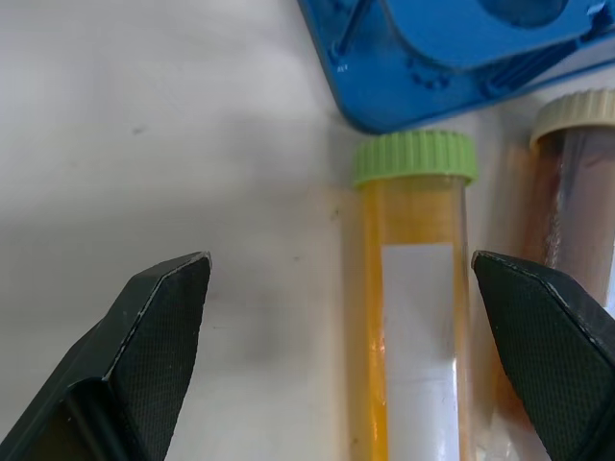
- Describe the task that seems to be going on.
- A gripper seems to be getting ready to pick up a capped tube from a pale surface.
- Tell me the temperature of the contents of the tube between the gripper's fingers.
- I can't tell its temperature from a photo.
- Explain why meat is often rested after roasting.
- Resting lets the meat hold on to more of its juices when it is cut.
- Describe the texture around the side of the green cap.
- The side of the green cap has vertical ridges.
- What's the range from the camera to the yellow tube located at (416, 288)? Report lengths in centimeters. Reply in plain English.
- The scene depth at the yellow tube located at (416, 288) is 10.7 centimetres.
